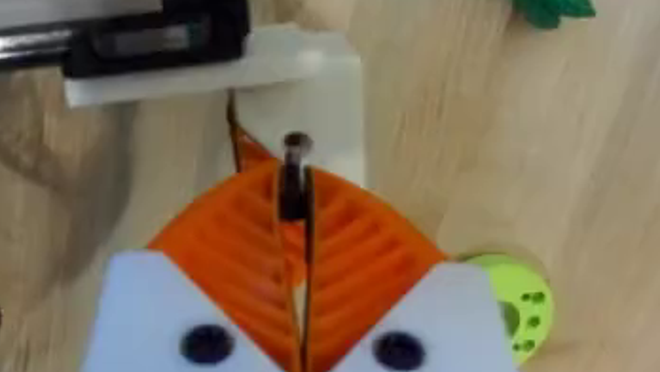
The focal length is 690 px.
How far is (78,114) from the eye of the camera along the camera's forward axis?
37.5 centimetres

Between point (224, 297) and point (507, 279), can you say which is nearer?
point (224, 297)

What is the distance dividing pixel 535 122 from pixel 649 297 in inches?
6.91

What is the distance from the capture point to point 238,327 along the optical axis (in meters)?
0.152

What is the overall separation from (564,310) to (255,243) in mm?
386

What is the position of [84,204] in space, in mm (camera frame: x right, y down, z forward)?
(-143, 11, 397)

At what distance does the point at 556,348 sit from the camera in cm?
51.7

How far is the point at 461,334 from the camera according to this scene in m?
0.146

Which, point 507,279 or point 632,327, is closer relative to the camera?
point 507,279

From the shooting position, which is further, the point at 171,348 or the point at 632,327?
the point at 632,327

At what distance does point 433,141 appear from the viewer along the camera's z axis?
42.7 centimetres

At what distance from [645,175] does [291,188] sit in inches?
13.99

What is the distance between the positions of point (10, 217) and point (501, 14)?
0.306 metres

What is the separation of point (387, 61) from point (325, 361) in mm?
279

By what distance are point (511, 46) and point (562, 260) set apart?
0.161m

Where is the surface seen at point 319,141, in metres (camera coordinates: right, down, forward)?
(-0.004, -0.014, 0.224)

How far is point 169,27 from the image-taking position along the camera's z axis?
0.181 metres

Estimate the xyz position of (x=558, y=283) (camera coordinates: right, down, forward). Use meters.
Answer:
(0.158, 0.068, 0.492)

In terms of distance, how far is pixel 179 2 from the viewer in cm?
18.0

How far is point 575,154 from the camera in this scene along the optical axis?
0.451 metres

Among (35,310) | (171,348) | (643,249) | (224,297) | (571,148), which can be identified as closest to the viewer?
(171,348)

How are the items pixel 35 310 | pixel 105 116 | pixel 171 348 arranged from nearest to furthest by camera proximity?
pixel 171 348, pixel 105 116, pixel 35 310

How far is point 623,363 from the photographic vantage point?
0.537 metres
